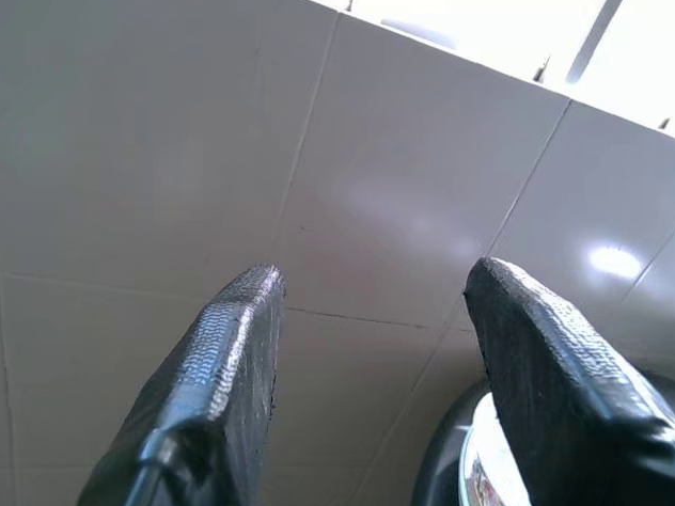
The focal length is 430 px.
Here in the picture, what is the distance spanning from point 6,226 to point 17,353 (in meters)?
0.127

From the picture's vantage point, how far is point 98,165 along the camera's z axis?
0.298 metres

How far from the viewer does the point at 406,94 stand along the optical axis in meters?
0.309

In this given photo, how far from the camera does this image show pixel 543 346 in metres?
0.067

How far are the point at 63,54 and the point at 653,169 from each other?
1.549 ft

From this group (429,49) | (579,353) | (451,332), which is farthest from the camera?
(451,332)

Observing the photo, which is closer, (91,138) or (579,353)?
(579,353)

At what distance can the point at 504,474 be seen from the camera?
0.267 m

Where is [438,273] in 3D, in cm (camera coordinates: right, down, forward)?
(9.5, 2.0, 40.9)

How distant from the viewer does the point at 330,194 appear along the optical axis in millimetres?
342

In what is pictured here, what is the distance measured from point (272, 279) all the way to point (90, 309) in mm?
331

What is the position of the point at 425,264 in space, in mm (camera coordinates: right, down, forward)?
(81, 10, 400)

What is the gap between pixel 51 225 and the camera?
12.42 inches

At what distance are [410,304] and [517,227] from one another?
12.3cm

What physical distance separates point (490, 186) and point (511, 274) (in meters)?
0.300

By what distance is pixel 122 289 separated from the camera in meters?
0.354

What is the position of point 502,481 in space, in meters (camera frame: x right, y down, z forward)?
(0.100, 0.139, 0.262)

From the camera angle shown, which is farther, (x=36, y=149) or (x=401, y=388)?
(x=401, y=388)

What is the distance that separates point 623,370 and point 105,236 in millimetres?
344

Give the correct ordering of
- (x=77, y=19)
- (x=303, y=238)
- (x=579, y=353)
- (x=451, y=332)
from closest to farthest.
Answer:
(x=579, y=353) < (x=77, y=19) < (x=303, y=238) < (x=451, y=332)

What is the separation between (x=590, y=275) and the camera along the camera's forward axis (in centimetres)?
44.9

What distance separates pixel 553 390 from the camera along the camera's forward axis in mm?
64

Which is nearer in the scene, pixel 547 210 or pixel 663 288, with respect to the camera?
pixel 547 210
